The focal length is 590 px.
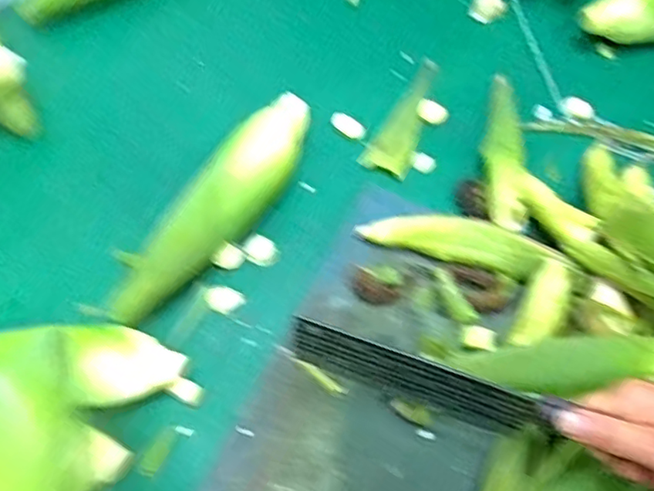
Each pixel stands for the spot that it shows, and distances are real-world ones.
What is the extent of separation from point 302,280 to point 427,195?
164mm

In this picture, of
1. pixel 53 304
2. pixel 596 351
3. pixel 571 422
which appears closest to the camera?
pixel 571 422

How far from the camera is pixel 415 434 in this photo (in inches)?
20.22

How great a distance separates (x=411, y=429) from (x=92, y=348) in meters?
0.284

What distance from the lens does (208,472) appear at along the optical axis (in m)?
0.509

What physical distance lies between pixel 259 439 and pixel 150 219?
263mm

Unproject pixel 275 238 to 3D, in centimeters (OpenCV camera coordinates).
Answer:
(-5.3, -0.7, 61.3)

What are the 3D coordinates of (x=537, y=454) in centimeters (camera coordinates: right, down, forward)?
(16.9, 16.7, 47.0)

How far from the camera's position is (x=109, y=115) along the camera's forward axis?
2.295ft

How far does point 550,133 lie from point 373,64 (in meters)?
0.223

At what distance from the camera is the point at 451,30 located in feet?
2.435

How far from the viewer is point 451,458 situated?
19.86 inches

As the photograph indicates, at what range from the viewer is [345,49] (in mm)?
725

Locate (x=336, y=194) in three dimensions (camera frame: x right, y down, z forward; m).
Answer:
(0.010, -0.056, 0.638)

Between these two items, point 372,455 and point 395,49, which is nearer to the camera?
point 372,455

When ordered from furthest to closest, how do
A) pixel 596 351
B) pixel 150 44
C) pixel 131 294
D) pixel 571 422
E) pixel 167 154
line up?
pixel 150 44 → pixel 167 154 → pixel 131 294 → pixel 596 351 → pixel 571 422

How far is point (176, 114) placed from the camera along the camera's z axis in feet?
2.324

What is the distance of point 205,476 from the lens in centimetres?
50.7

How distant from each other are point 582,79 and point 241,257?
0.453 meters

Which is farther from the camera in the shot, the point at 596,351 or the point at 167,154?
the point at 167,154

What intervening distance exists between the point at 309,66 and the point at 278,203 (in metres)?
0.189

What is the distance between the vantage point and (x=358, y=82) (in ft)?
2.283

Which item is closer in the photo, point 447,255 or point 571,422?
point 571,422
